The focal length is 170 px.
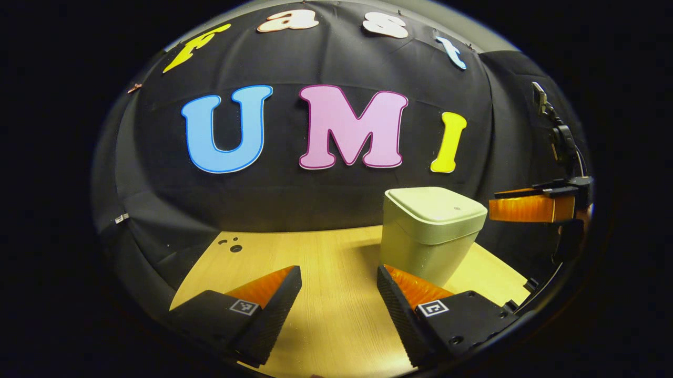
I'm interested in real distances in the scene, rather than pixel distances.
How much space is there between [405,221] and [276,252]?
481 mm

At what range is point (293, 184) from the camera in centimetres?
54.3

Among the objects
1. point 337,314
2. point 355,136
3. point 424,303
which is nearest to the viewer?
point 424,303

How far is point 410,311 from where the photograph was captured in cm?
7.1

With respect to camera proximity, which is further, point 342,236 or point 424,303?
point 342,236

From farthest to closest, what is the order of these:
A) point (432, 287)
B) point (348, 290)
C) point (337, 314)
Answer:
point (348, 290) > point (337, 314) > point (432, 287)

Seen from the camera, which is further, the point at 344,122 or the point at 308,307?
the point at 344,122

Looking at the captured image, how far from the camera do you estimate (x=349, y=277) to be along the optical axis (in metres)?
0.444

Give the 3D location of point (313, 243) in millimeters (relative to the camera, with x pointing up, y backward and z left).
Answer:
(-216, -622, 93)

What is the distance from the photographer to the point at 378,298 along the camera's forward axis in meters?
0.351

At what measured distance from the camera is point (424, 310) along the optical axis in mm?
63

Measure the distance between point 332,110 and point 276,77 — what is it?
21.3cm

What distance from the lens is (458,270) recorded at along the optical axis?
0.396m

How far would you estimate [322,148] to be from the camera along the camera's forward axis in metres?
0.494

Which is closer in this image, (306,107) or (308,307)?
(308,307)

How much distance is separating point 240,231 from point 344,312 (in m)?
0.558

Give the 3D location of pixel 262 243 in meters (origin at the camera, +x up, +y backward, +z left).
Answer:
(-0.227, -0.610, 0.302)

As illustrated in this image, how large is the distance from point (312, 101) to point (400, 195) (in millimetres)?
378

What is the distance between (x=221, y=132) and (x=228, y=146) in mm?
58

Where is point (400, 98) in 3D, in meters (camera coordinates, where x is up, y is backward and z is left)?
(0.373, -0.459, -0.218)

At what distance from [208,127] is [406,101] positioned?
662 mm

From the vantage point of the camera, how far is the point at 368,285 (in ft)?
1.328

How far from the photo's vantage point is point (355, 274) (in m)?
0.453
